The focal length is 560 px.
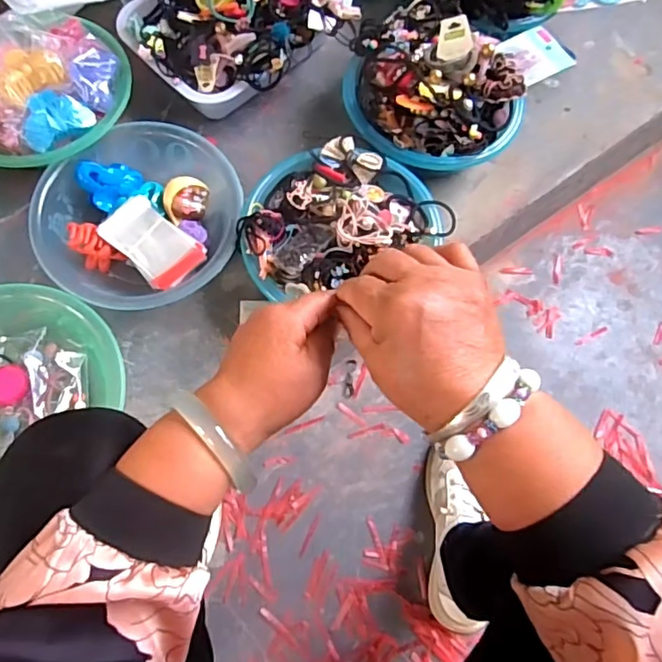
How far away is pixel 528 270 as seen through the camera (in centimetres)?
95.5

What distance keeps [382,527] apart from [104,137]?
2.066ft

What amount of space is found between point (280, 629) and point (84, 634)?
1.718 feet

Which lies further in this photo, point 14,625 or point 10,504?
point 10,504

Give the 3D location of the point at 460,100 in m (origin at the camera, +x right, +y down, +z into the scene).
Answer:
(0.148, -0.272, 0.655)

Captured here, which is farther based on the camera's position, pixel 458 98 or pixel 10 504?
pixel 458 98

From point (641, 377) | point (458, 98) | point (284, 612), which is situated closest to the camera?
point (458, 98)

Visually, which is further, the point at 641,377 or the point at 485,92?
the point at 641,377

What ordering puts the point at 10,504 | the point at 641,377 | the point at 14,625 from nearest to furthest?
the point at 14,625
the point at 10,504
the point at 641,377

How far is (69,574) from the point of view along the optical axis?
0.27 m

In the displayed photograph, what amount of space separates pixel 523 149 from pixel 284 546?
25.25 inches

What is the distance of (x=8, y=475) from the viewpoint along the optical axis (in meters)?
0.36

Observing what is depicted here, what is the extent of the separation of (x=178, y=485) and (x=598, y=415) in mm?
756

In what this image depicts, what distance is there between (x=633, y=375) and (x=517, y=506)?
724mm

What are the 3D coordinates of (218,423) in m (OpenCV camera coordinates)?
(-0.067, 0.052, 0.327)

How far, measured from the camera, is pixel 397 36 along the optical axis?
0.69 metres

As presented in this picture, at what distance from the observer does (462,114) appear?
661mm

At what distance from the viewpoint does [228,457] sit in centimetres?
32.6

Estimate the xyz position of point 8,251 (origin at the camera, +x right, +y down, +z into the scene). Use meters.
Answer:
(-0.412, -0.103, 0.677)

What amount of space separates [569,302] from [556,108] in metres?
0.30

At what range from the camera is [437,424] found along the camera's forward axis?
1.008 feet

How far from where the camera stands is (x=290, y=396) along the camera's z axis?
1.074 ft

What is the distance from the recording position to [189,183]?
66.3 centimetres
